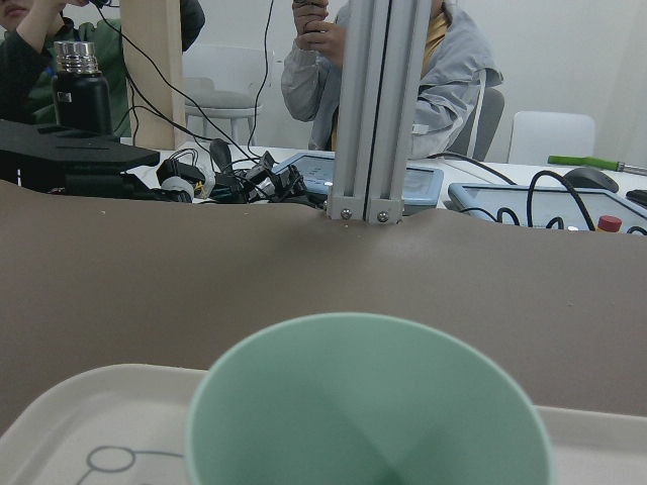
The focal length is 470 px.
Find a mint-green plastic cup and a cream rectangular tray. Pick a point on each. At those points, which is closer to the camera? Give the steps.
Mint-green plastic cup: pixel (331, 398), depth: about 16.0 cm
Cream rectangular tray: pixel (108, 426), depth: about 19.6 cm
Comparison: 16.0 < 19.6
Closer to the camera: mint-green plastic cup
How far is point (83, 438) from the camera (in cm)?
19.0
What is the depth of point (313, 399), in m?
0.16
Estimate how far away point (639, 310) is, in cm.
32.3
